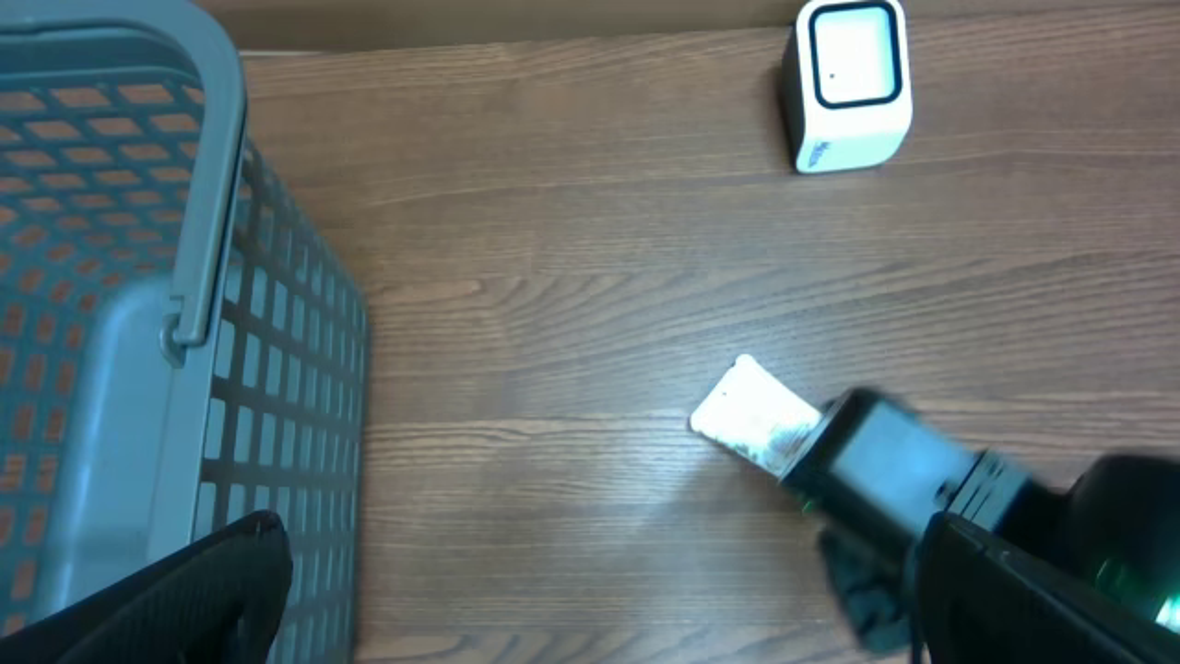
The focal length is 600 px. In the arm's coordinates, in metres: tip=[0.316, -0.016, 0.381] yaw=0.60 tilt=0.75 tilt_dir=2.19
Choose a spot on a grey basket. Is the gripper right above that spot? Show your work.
Grey basket: pixel (187, 329)
Going straight down, the gripper lands at: (599, 521)
Offset right in the image ~ -0.156 m
Offset up in the image ~ 0.071 m
Image right, in the arm's axes = (cos(yaw), sin(yaw)) = (cos(0.60), sin(0.60)) = (0.825, 0.565)
Image up, in the arm's axes = (-sin(yaw), cos(yaw)) = (-0.565, 0.825)
Move = offset right * image right + offset up * image up = -0.156 * (0.825, 0.565) + 0.071 * (-0.565, 0.825) = (-0.169, -0.030) m
New position = tip + move = (0.316, -0.016) + (-0.169, -0.030) = (0.147, -0.046) m
Distance to move = sqrt((-0.169)**2 + (-0.030)**2) = 0.172 m
Lined up (within 0.02 m)? 0.172 >= 0.02, so no
